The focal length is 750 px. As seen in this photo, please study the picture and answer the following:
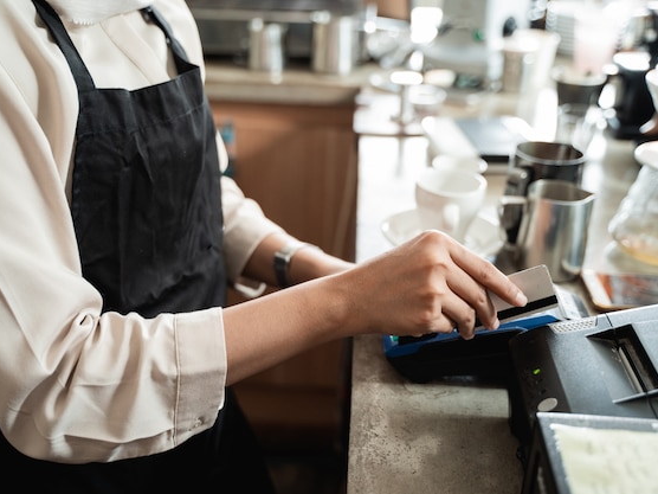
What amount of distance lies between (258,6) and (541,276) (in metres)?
1.58

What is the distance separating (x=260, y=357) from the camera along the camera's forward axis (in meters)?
0.79

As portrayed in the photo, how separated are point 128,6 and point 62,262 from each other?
320mm

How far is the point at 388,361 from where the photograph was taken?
34.0 inches

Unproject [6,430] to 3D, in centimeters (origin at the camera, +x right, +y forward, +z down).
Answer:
(-31, 72, 18)

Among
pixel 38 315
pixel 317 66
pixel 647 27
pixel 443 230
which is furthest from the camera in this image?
pixel 317 66

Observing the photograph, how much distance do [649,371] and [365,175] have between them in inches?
32.0

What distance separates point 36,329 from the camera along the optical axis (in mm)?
683

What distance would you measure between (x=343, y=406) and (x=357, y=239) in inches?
27.4

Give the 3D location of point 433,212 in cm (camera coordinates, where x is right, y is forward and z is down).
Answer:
(14, 103, -5)

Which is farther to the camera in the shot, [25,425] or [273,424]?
[273,424]

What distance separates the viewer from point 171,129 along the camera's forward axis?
2.98 ft

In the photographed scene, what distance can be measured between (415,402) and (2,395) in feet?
1.36

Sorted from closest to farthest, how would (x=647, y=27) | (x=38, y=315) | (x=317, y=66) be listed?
(x=38, y=315) → (x=647, y=27) → (x=317, y=66)

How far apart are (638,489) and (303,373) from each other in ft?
5.49

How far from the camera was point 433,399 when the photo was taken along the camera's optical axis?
81 cm

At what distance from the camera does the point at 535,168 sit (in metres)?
1.12

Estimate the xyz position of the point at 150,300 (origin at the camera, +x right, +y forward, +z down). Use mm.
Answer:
(-221, 926, 66)

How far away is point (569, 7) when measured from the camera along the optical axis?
2.07m

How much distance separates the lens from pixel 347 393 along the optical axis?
1.71m

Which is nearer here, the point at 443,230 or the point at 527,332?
the point at 527,332

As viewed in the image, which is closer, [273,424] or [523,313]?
[523,313]

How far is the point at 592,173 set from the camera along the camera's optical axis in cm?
146
